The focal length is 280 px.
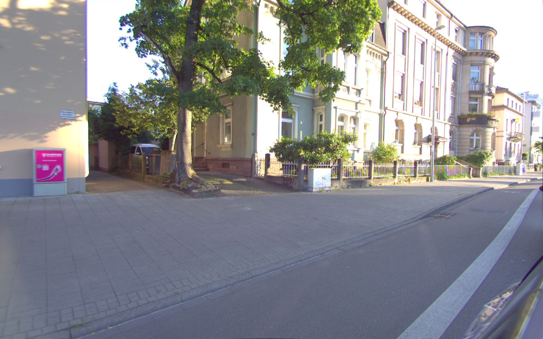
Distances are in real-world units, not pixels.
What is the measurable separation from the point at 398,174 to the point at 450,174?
790 cm

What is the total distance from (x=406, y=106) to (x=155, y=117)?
2059 cm

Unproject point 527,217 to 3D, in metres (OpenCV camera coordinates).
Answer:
(7.31, 1.40, 7.89)

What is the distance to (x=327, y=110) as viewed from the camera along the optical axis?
16431mm

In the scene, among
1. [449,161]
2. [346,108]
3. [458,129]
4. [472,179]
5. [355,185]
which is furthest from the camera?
[458,129]

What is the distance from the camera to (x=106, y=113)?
18922 millimetres

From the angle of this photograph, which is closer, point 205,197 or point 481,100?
point 205,197

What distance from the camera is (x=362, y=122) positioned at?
18.2 metres

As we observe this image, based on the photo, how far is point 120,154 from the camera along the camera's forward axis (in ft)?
61.9

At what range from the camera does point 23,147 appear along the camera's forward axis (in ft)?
26.1

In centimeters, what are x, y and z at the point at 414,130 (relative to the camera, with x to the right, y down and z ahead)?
(1324, -308, 2536)

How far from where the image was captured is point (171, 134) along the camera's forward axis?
12757 mm

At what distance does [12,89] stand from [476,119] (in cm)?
3882

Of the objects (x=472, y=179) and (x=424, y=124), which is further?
(x=424, y=124)

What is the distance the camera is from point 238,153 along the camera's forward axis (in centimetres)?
1565

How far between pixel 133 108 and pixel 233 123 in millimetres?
5424

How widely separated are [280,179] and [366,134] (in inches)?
455

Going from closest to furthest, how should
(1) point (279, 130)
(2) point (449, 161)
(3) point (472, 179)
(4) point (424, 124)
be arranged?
(1) point (279, 130) → (3) point (472, 179) → (2) point (449, 161) → (4) point (424, 124)

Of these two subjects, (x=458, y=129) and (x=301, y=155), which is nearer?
(x=301, y=155)

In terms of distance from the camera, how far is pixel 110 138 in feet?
64.4

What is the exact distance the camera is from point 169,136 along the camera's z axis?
41.8 feet

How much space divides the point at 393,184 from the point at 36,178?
15383mm

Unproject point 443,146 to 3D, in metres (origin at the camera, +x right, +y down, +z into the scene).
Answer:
(18.32, -1.98, 29.30)
